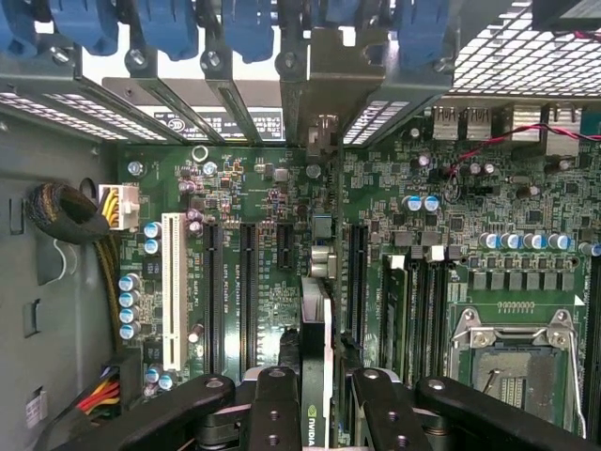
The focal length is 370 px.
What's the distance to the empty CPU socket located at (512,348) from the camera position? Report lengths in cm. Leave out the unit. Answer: 21.6
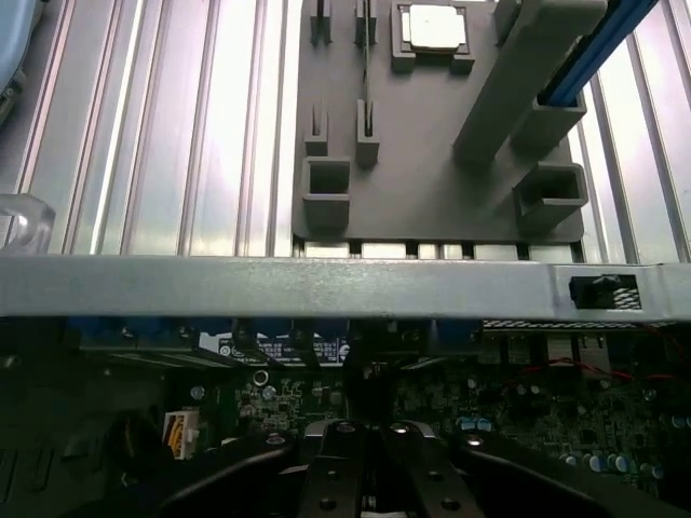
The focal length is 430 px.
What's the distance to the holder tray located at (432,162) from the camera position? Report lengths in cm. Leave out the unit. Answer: 31.8
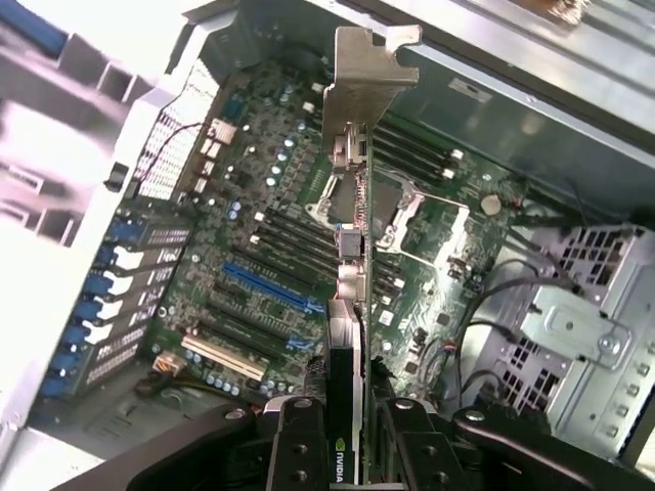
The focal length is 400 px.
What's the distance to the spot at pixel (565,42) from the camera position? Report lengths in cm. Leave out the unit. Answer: 42.1
